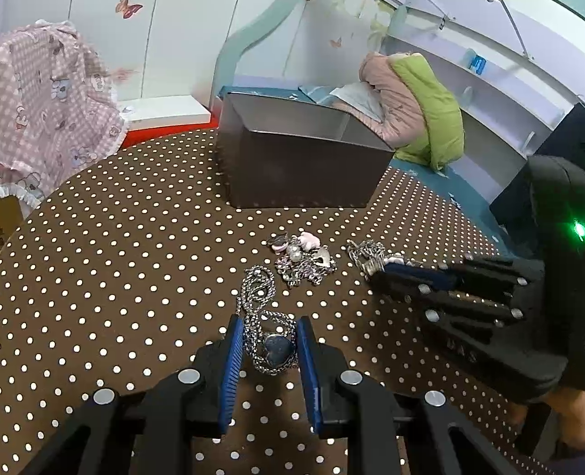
1. How far away does the surface at (262, 65) sit from the point where this was shot? Answer in cm. Digits only.
135.9
2. How far would I have to move to get from the surface at (95, 61) to the dark blue heart pendant at pixel (276, 347) in a straight line? Answer in cm. Digits only.
115.6
3. Is the surface at (120, 375) nearer to the camera than the surface at (491, 163), or the other way round?
surface at (120, 375)
4. What's the depth to the dark blue heart pendant at pixel (276, 347)? Answer in cm. Digits only.
11.5
5. Would you say the surface at (95, 61) is behind the surface at (310, 435), depth-wise, from the camera's view?
Yep
